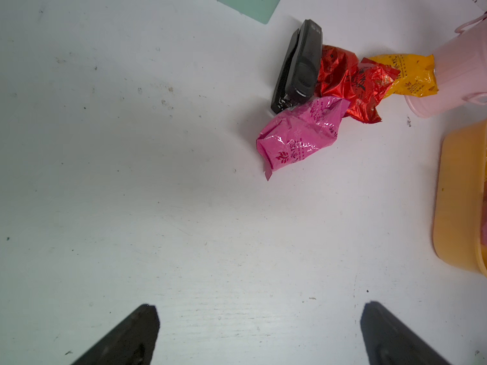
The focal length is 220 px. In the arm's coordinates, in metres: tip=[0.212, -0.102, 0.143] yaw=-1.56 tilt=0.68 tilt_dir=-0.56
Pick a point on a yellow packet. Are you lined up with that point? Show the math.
Yellow packet: pixel (416, 82)
Where the gripper would land if lowered vertically: (209, 256)
Error right in the picture ≈ 0.275 m
Error up in the picture ≈ 0.209 m
Picture right, in the arm's axes = (cos(yaw), sin(yaw)) = (cos(-1.56), sin(-1.56)) = (0.011, -1.000)
Picture up, in the arm's axes = (-sin(yaw), cos(yaw)) = (1.000, 0.011)
Move = error right · picture right + error up · picture up = 0.275 · (0.011, -1.000) + 0.209 · (1.000, 0.011) = (0.212, -0.273) m
Goal = tip + move = (0.212, -0.102) + (0.212, -0.273) = (0.424, -0.375) m
Length of the move = √(0.212² + (-0.273)²) = 0.346 m
Lined up (within 0.02 m)? 0.346 ≥ 0.02, so no
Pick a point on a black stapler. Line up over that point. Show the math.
Black stapler: pixel (296, 83)
Where the gripper would land if lowered vertically: (209, 256)
Error right in the picture ≈ 0.078 m
Error up in the picture ≈ 0.164 m
Picture right, in the arm's axes = (cos(yaw), sin(yaw)) = (cos(-1.56), sin(-1.56)) = (0.011, -1.000)
Picture up, in the arm's axes = (-sin(yaw), cos(yaw)) = (1.000, 0.011)
Move = error right · picture right + error up · picture up = 0.078 · (0.011, -1.000) + 0.164 · (1.000, 0.011) = (0.165, -0.076) m
Goal = tip + move = (0.212, -0.102) + (0.165, -0.076) = (0.377, -0.178) m
Length of the move = √(0.165² + (-0.076)²) = 0.182 m
Already lined up (within 0.02 m)? 0.182 ≥ 0.02, so no
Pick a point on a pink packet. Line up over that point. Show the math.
Pink packet: pixel (302, 129)
Where the gripper would land if lowered vertically: (209, 256)
Error right in the picture ≈ 0.080 m
Error up in the picture ≈ 0.117 m
Picture right, in the arm's axes = (cos(yaw), sin(yaw)) = (cos(-1.56), sin(-1.56)) = (0.011, -1.000)
Picture up, in the arm's axes = (-sin(yaw), cos(yaw)) = (1.000, 0.011)
Move = error right · picture right + error up · picture up = 0.080 · (0.011, -1.000) + 0.117 · (1.000, 0.011) = (0.118, -0.079) m
Goal = tip + move = (0.212, -0.102) + (0.118, -0.079) = (0.330, -0.181) m
Length of the move = √(0.118² + (-0.079)²) = 0.142 m
Already lined up (within 0.02 m)? 0.142 ≥ 0.02, so no
